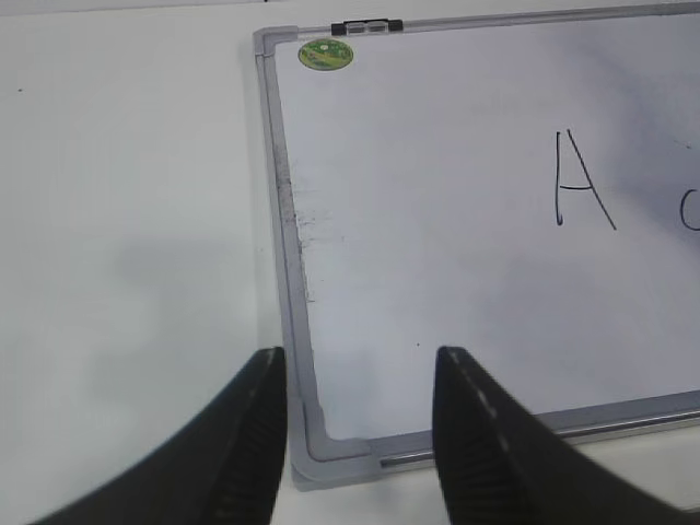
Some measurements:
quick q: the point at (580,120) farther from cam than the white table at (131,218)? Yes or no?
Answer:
Yes.
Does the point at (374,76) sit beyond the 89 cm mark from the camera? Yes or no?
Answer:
No.
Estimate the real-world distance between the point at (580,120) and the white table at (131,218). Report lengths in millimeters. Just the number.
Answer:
376
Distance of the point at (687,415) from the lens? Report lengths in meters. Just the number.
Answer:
0.309
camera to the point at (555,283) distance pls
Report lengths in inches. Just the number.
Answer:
14.3
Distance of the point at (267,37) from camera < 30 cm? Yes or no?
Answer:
No.
